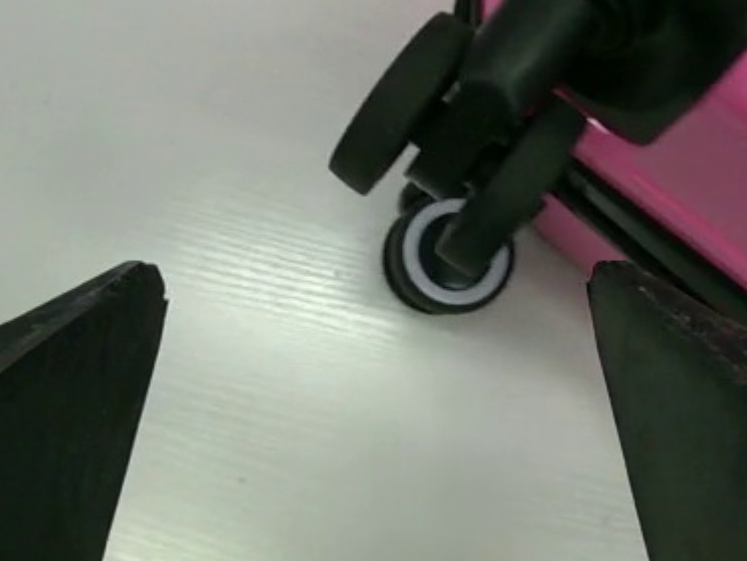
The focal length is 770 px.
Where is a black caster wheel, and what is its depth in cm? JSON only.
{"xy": [413, 85], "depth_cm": 20.7}
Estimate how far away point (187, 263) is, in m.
0.38
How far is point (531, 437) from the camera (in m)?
0.37
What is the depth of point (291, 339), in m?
0.38
